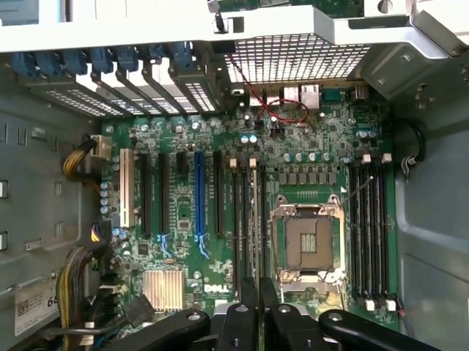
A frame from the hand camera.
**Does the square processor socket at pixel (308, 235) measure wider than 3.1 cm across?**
yes

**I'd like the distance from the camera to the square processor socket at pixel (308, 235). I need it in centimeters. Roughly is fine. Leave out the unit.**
31

